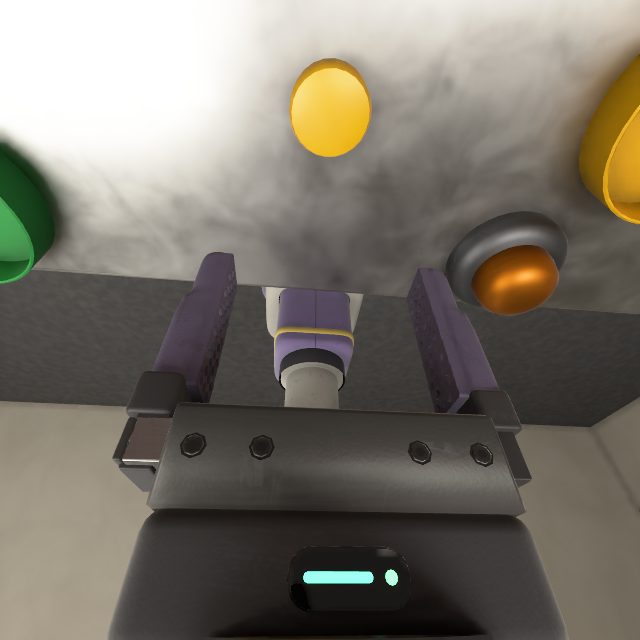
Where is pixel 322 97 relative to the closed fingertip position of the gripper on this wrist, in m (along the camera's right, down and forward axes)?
(0.000, -0.135, 0.097)

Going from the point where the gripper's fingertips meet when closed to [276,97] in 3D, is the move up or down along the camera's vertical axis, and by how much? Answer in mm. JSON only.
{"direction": "up", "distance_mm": 149}

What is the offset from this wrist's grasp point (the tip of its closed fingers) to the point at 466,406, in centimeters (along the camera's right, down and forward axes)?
(3.8, 4.1, -3.9)

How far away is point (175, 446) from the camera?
62 mm

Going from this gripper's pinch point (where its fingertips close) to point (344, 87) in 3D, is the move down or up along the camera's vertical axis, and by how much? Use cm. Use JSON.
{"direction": "up", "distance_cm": 14.0}

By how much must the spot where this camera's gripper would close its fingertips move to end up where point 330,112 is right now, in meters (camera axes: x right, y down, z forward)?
(0.005, -0.129, 0.103)

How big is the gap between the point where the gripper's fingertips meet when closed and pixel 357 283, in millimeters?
257

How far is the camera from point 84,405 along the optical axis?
2.362 meters

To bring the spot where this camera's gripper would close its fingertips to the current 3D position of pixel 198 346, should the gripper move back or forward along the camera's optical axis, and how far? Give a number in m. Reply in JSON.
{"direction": "back", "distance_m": 0.038}

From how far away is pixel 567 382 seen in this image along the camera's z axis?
7.096ft

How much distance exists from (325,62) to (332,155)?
57 millimetres

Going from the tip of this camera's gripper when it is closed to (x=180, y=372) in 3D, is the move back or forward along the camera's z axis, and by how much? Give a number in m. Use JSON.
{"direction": "back", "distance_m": 0.045}

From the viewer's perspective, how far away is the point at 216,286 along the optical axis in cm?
10.8

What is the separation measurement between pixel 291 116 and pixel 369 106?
5.6 cm

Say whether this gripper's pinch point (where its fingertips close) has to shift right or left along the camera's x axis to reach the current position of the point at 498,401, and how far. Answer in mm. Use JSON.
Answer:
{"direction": "right", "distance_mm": 45}

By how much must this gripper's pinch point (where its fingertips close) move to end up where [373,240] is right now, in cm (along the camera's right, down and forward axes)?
(5.3, -6.5, 20.9)

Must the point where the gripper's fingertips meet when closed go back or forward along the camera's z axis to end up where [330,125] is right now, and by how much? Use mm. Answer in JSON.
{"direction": "forward", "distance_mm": 110}

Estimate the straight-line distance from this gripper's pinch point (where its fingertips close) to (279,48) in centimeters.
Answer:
19.5

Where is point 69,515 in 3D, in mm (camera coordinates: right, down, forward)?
(-1455, 1136, 1917)

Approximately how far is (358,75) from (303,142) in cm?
5.6
